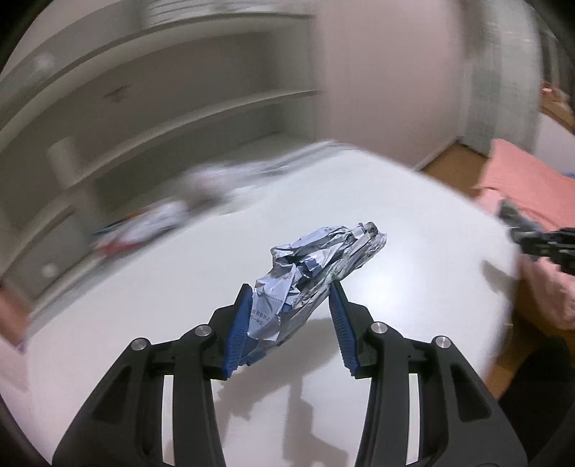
Camera distance of the spot at pixel (231, 404)? Use centimetres. Answer: 13.6cm
Which is at less depth: the spot at pixel (244, 156) or the spot at pixel (330, 381)? Answer: the spot at pixel (330, 381)
Range to the spot at pixel (263, 126)? Use centimetres. Answer: 53.4cm
Work out how much farther the spot at pixel (418, 112) lies from the camera than the spot at pixel (408, 236) does. Use centimetres. Answer: 85.5cm
What is the Euclidean distance between the spot at pixel (270, 91) and the spot at pixel (244, 156)? Use centimetres. Answer: 18.2cm
